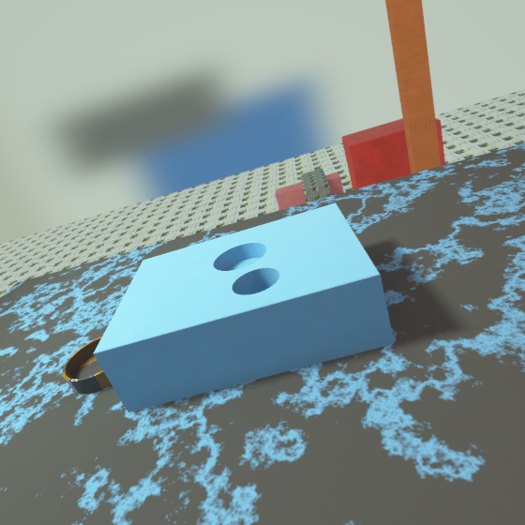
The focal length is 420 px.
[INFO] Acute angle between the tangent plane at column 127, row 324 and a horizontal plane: 0 deg
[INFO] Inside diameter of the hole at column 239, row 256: 4.7 cm
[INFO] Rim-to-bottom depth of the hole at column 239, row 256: 1.5 cm
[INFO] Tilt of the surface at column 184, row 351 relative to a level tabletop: 90 deg
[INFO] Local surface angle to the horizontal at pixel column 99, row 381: 88 deg
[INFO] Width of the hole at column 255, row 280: 3.6 cm
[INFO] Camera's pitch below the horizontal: 25 deg
